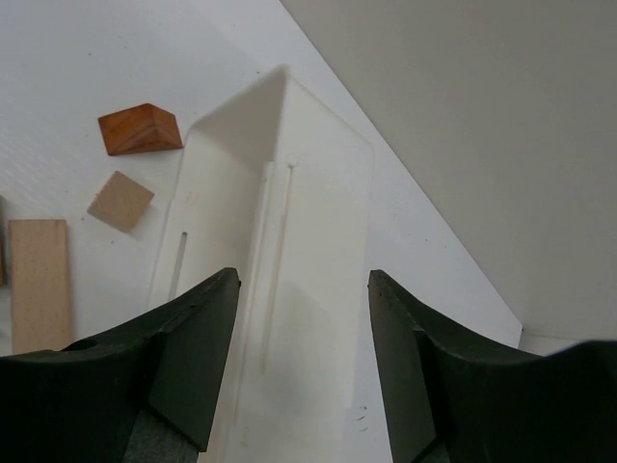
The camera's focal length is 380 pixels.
How much does the wrist need to advance for the fingertips to be even with the long pale block near (40, 241)? Tell me briefly.
Answer: Around 65 mm to go.
so is the long pale block near (40, 241) left of the tool tip or what
Answer: Yes.
